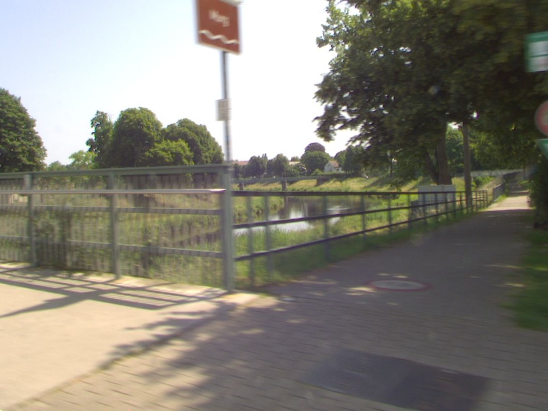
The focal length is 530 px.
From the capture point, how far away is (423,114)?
13013 millimetres

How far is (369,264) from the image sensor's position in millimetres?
7833

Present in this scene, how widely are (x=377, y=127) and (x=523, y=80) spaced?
3.66m

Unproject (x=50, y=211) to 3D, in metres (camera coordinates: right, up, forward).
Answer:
(-2.98, -0.08, 6.93)

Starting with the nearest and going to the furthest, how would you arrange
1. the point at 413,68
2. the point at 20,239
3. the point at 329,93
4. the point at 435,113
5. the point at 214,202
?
the point at 214,202
the point at 20,239
the point at 435,113
the point at 413,68
the point at 329,93

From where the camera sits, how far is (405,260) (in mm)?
8325

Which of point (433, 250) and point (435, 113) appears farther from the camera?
point (435, 113)

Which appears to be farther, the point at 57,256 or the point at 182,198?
the point at 57,256

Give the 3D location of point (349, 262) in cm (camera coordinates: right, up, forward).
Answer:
(110, -81, 810)

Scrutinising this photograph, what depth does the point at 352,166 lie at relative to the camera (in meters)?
15.0

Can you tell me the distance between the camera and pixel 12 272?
7046 mm

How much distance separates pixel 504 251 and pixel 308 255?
3404 millimetres

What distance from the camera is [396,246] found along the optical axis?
10416mm

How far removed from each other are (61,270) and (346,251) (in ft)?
14.5

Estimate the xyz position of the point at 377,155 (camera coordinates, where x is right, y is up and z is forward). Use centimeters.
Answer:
(270, 128, 1428)

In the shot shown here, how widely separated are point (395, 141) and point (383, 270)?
782cm

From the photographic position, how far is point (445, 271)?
7.19 meters

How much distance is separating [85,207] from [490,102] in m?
9.43

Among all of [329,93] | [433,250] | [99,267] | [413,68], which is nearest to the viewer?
[99,267]

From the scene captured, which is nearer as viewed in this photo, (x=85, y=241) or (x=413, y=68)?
(x=85, y=241)

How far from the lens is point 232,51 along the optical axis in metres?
6.47

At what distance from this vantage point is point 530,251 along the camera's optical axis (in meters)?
9.42

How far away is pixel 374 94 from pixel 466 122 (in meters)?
2.84
